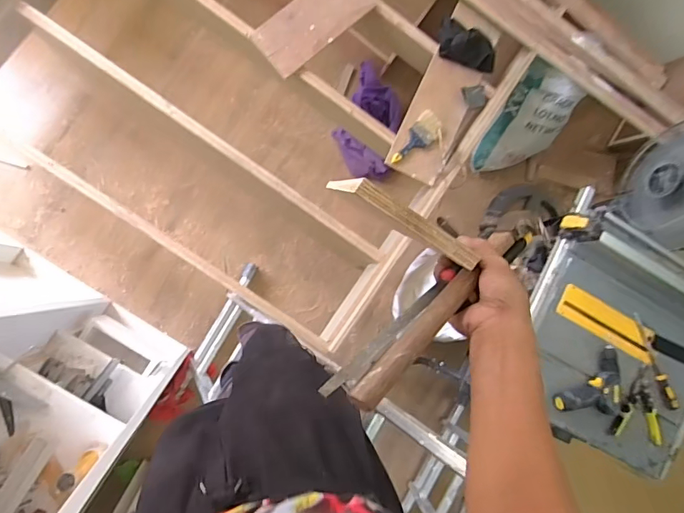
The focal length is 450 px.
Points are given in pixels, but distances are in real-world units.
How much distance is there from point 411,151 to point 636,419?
41.79 inches

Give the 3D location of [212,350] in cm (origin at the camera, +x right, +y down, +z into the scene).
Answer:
(-50.3, 36.2, 168.1)

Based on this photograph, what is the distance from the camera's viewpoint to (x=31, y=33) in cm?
163.3

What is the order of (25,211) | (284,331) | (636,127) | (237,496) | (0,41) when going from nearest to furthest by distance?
(237,496), (284,331), (0,41), (25,211), (636,127)

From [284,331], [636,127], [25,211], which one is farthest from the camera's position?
[636,127]

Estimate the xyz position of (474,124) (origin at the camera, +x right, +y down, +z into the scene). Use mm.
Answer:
(474, -476, 1699)

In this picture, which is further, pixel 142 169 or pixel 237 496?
pixel 142 169

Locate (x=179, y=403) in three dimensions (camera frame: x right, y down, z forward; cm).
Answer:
(-65.2, 58.9, 173.5)

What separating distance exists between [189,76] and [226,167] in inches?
15.70

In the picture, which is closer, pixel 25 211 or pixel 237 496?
pixel 237 496

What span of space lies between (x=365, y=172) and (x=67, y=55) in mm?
1295

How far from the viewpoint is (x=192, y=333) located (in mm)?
1827

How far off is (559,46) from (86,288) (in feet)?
6.538

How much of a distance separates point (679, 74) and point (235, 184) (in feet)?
5.781

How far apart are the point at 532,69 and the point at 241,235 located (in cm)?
127.5

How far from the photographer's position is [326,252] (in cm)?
189.6

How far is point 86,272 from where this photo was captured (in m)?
1.756

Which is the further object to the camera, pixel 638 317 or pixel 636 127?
pixel 636 127

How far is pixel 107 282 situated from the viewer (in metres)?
1.753

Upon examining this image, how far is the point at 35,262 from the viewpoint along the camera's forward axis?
5.482 ft

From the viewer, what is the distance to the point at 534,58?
65.98 inches

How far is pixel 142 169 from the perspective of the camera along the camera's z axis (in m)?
1.780

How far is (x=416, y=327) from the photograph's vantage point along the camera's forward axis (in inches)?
18.43
